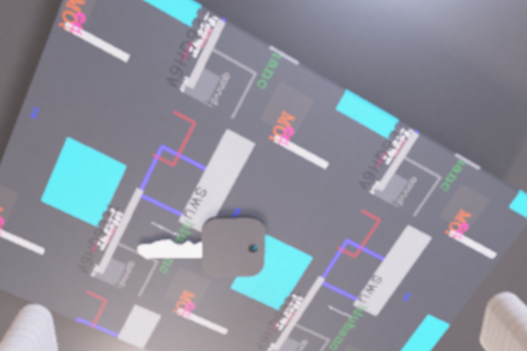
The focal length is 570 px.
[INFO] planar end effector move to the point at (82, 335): 3.3 inches left and 3.5 inches down.
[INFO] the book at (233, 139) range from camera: 8.8 inches.
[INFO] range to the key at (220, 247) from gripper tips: 4.0 inches.
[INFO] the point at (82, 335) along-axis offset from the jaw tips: 5.3 inches.
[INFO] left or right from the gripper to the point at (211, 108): Left.
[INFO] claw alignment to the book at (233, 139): 0.2 inches left and 0.8 inches up.
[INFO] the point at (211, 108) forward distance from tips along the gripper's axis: 4.1 inches.
